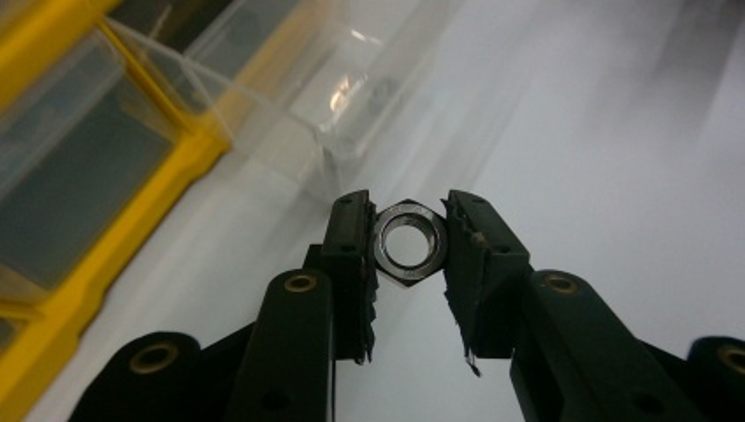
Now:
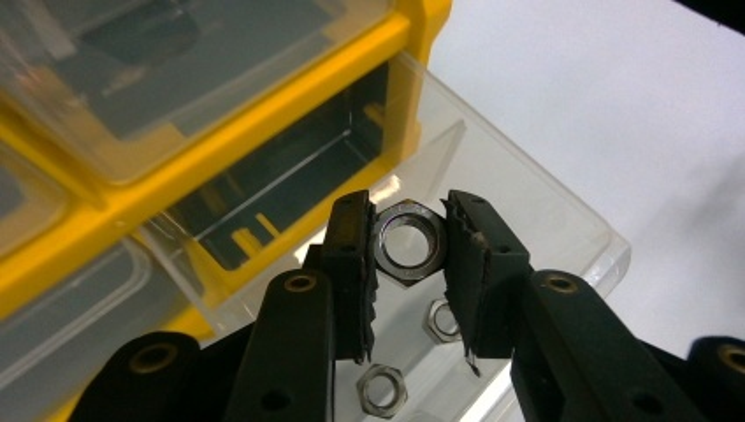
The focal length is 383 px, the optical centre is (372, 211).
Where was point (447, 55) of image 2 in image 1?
out of view
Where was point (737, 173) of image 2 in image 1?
out of view
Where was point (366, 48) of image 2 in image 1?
out of view
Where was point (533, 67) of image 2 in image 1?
out of view
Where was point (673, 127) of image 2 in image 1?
out of view
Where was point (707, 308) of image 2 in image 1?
[594, 52]
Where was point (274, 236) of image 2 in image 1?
[228, 84]
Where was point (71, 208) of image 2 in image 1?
out of view
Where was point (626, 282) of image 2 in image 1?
[528, 51]
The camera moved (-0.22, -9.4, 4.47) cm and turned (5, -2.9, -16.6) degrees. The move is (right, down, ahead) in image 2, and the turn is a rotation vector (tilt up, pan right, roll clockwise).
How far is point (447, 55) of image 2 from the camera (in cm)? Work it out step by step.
Match in image 1: out of view, so can't triangulate
Depth ≈ 30.3 cm
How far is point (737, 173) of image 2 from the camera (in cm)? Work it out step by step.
Match in image 1: out of view, so can't triangulate
Depth ≈ 26.0 cm
